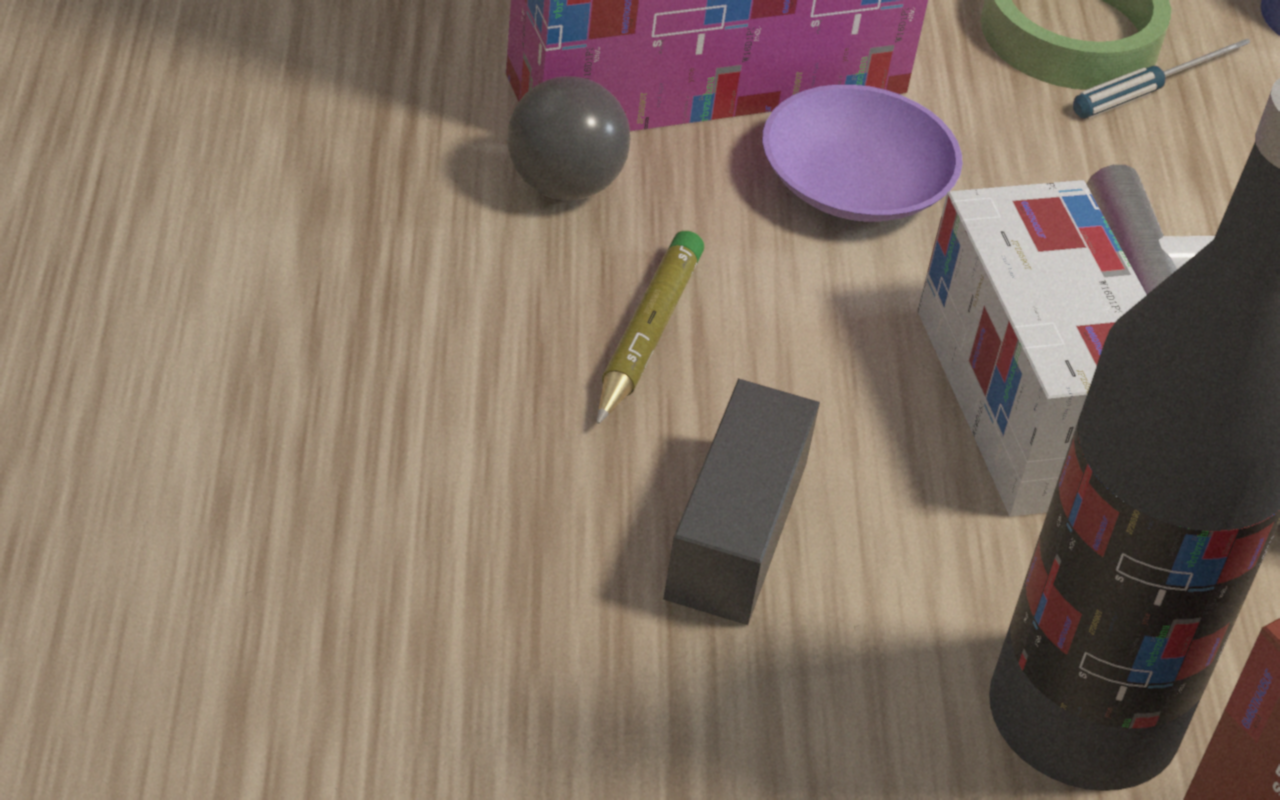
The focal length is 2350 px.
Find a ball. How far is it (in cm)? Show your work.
Location: (568, 138)
Edge pixels: (541, 83), (596, 193)
Size in the image = sqrt((596 - 541)^2 + (193 - 83)^2) = 123 px
Actual size: about 5.5 cm
Distance = focal length * actual size / size in the image = 2350 * 5.5 / 123 = 105.1 cm
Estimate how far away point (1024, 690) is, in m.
0.877
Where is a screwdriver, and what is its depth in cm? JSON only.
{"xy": [1134, 85], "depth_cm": 118.0}
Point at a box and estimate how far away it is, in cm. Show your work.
Location: (1024, 322)
Edge pixels: (946, 374), (1141, 287)
Size in the image = sqrt((1141 - 946)^2 + (374 - 287)^2) = 214 px
Actual size: about 9.6 cm
Distance = focal length * actual size / size in the image = 2350 * 9.6 / 214 = 105.4 cm
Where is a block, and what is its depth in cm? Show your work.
Location: (741, 501)
Edge pixels: (695, 484), (786, 516)
Size in the image = sqrt((786 - 695)^2 + (516 - 484)^2) = 96 px
Actual size: about 3.8 cm
Distance = focal length * actual size / size in the image = 2350 * 3.8 / 96 = 93.0 cm
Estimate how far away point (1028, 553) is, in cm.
96.9
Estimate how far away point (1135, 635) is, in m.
0.823
